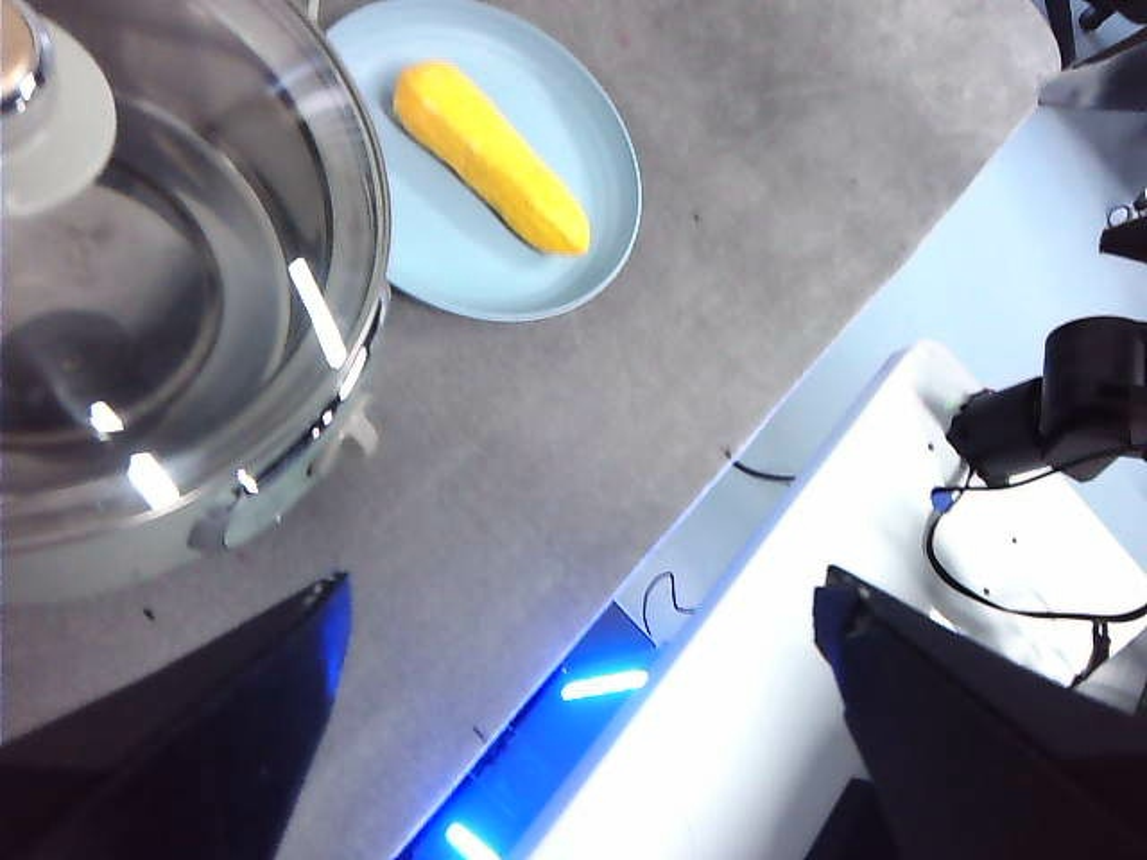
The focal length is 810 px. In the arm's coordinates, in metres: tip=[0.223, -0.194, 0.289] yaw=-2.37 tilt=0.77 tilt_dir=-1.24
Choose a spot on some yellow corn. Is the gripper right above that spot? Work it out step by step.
Yellow corn: at (490, 154)
Where the gripper would land: (360, 669)
Offset right in the picture ≈ 0.043 m
Offset up in the picture ≈ 0.265 m
Picture right, in the arm's axes = (cos(yaw), sin(yaw)) = (cos(-2.37), sin(-2.37)) = (-0.717, -0.697)
Picture up, in the arm's axes = (-sin(yaw), cos(yaw)) = (0.697, -0.717)
Move = offset right · picture right + offset up · picture up = 0.043 · (-0.717, -0.697) + 0.265 · (0.697, -0.717) = (0.154, -0.220) m
Goal = tip + move = (0.223, -0.194) + (0.154, -0.220) = (0.377, -0.414) m
Distance to move = √(0.154² + (-0.220)²) = 0.269 m
Lined up (within 0.02 m)? 0.269 ≥ 0.02, so no
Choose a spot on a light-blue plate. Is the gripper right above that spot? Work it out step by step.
Light-blue plate: at (592, 235)
Where the gripper would land: (360, 669)
Offset right in the picture ≈ 0.113 m
Offset up in the picture ≈ 0.248 m
Picture right, in the arm's axes = (cos(yaw), sin(yaw)) = (cos(-2.37), sin(-2.37)) = (-0.717, -0.697)
Picture up, in the arm's axes = (-sin(yaw), cos(yaw)) = (0.697, -0.717)
Move = offset right · picture right + offset up · picture up = 0.113 · (-0.717, -0.697) + 0.248 · (0.697, -0.717) = (0.092, -0.257) m
Goal = tip + move = (0.223, -0.194) + (0.092, -0.257) = (0.315, -0.451) m
Distance to move = √(0.092² + (-0.257)²) = 0.273 m
Lined up (within 0.02 m)? 0.273 ≥ 0.02, so no
